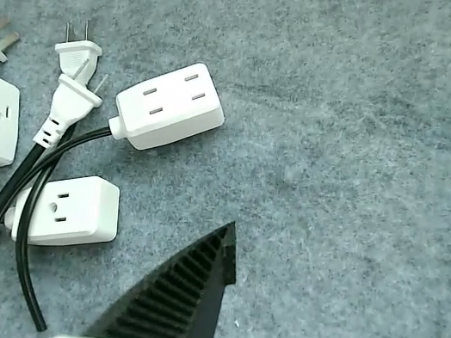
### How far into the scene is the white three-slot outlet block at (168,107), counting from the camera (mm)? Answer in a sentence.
From the lens, the white three-slot outlet block at (168,107) is about 186 millimeters away.

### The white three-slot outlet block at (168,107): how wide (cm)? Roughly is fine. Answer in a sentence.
The estimated width of the white three-slot outlet block at (168,107) is 3 centimeters.

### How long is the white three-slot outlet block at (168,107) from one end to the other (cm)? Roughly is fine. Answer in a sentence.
From one end to the other, the white three-slot outlet block at (168,107) is roughly 5 centimeters.

